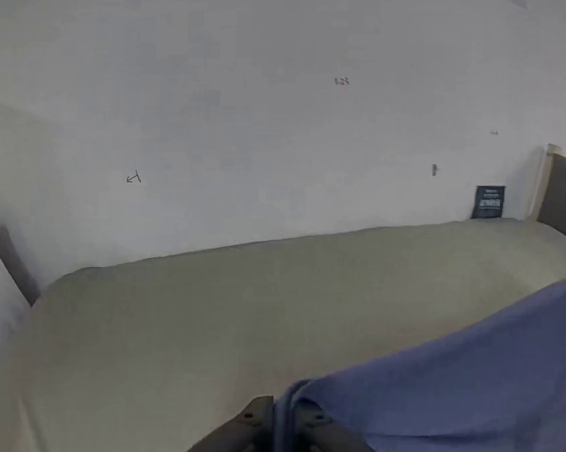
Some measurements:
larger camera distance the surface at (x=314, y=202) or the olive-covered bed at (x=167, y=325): surface at (x=314, y=202)
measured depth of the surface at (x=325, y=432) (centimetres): 7
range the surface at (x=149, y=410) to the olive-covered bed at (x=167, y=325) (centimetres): 22
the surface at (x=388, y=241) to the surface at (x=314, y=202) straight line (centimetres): 26
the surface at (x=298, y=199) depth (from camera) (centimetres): 89
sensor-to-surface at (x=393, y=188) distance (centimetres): 90
